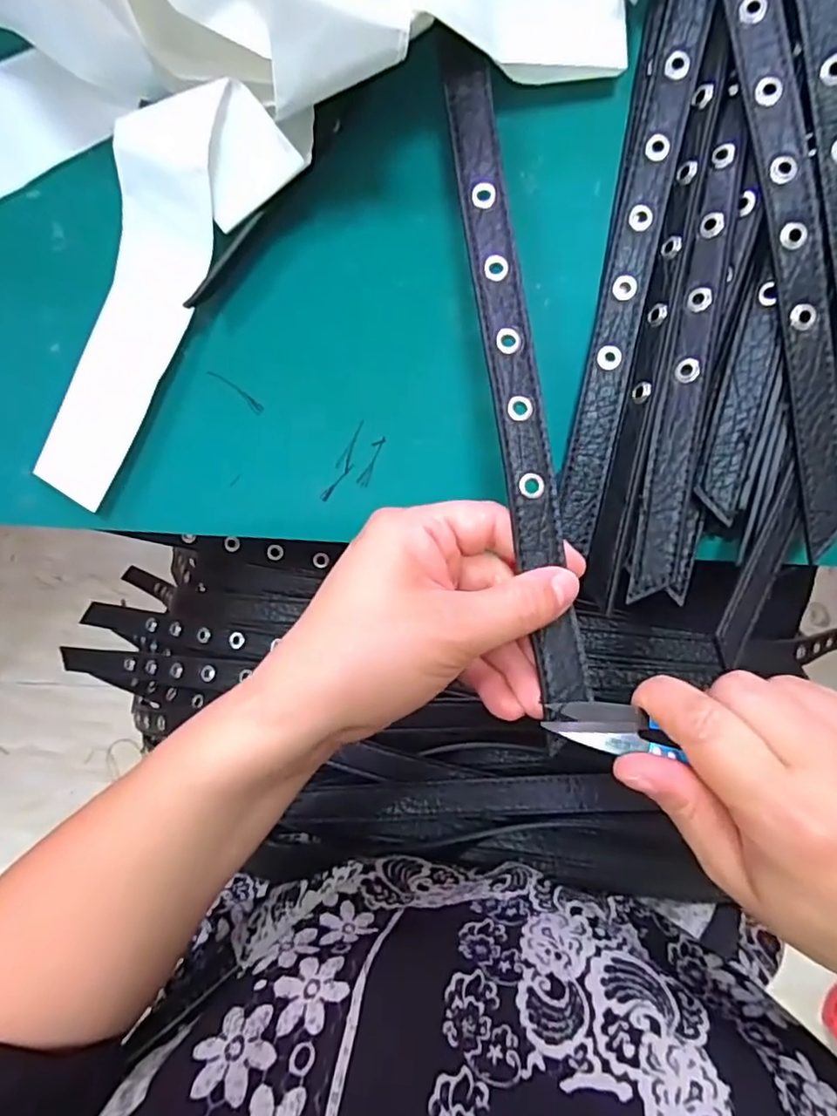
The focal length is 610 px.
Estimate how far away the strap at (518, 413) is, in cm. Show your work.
Opposite edges: (455, 35), (567, 706)
Actual size ≈ 26.1 cm
Apparent size = √((567 - 455)² + (706 - 35)²) = 680 px
Distance from the camera = focal length × actual size / apparent size = 610 × 26.1 / 680 = 23.4 cm
